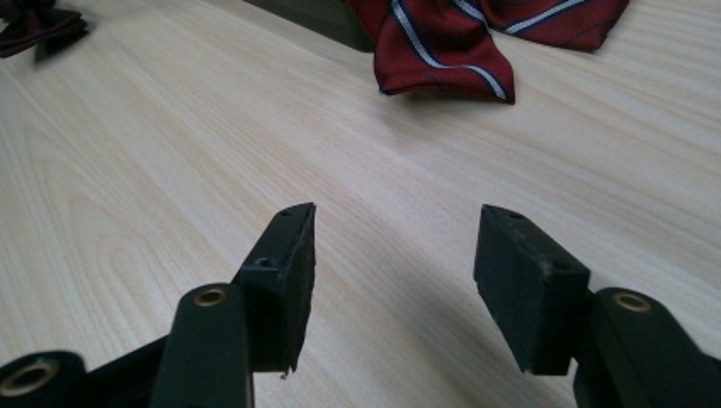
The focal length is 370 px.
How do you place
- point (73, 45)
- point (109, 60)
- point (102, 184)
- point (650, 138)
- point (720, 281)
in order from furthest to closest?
point (73, 45), point (109, 60), point (102, 184), point (650, 138), point (720, 281)

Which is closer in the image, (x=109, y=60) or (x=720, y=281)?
(x=720, y=281)

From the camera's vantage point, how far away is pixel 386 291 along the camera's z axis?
13.9cm

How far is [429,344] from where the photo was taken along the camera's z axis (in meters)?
0.13

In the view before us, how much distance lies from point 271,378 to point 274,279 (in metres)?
0.08

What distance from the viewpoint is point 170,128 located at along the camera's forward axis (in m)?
0.21

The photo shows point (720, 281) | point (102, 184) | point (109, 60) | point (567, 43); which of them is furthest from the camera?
point (109, 60)

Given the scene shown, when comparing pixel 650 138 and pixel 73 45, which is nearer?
pixel 650 138

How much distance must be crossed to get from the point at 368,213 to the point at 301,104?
0.244 ft

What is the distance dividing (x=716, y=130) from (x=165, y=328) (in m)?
0.23

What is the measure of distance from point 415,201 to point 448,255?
1.04 inches

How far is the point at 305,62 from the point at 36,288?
0.577ft

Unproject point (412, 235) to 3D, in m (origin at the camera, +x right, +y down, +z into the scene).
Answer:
(0.021, 0.013, 0.147)

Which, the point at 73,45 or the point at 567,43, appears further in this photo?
the point at 73,45

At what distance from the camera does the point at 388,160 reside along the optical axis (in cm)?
16.5

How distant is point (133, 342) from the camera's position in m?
0.15

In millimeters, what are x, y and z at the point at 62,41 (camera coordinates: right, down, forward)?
(-226, -123, 278)

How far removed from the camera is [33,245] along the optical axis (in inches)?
7.48

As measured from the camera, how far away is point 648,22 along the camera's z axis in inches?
6.53

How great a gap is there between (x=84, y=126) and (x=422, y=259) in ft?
0.73

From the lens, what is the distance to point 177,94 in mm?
219

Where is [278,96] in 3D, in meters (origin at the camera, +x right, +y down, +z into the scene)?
(-0.044, -0.058, 0.199)

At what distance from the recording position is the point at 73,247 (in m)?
0.18
